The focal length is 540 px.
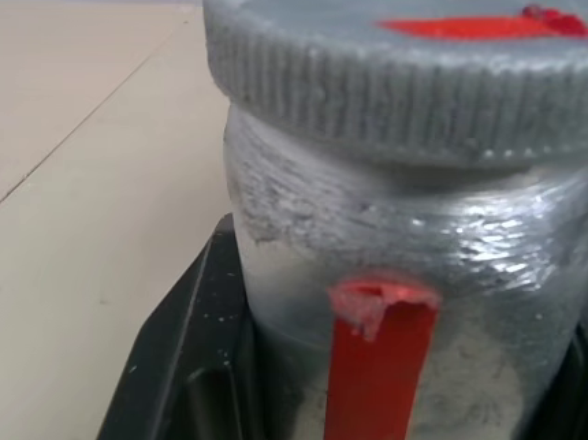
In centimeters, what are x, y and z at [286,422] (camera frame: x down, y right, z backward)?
(2.6, -0.1, -7.1)

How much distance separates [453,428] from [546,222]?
27 mm

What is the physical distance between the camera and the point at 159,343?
6.4 cm

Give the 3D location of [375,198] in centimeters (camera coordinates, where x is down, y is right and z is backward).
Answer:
(-0.2, 0.8, -5.2)

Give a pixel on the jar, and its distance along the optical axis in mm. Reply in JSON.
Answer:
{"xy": [415, 263], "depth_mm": 53}

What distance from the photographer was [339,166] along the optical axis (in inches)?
2.07

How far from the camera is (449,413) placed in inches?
2.41

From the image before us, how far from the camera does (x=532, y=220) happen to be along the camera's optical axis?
0.172ft

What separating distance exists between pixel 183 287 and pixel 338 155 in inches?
1.22

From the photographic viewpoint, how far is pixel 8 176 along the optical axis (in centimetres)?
31.3

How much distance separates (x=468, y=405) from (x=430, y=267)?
19 mm

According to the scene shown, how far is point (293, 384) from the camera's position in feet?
0.215

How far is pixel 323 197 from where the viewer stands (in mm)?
54

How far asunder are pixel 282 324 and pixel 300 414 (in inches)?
0.54

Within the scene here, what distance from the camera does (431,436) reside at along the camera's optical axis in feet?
0.208
